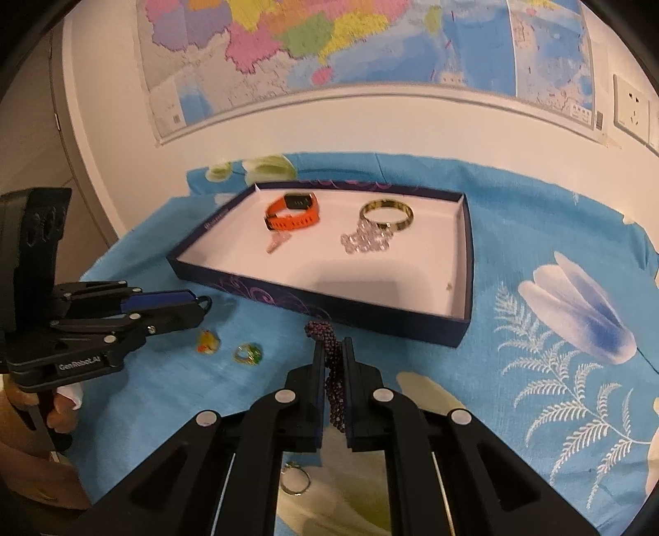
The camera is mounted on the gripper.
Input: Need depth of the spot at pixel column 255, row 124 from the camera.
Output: 38.4 cm
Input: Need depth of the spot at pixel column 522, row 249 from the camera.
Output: 21.3 cm
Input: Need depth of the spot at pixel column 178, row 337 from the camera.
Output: 19.8 cm
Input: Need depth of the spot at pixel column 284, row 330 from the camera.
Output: 19.0 cm
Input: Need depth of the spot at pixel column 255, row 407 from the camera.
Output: 7.3 cm
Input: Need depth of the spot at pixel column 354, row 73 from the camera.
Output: 26.6 cm
